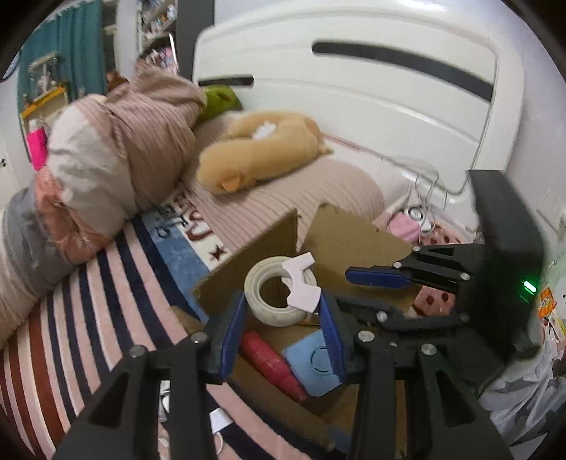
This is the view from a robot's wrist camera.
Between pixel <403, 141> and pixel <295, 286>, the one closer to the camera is pixel <295, 286>.
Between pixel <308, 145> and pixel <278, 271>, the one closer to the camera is pixel <278, 271>.
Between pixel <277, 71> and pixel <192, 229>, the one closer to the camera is pixel <192, 229>.
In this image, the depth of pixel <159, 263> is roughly 0.390 meters.
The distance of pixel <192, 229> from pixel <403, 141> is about 0.558 meters.
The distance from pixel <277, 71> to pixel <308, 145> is 0.412 meters.
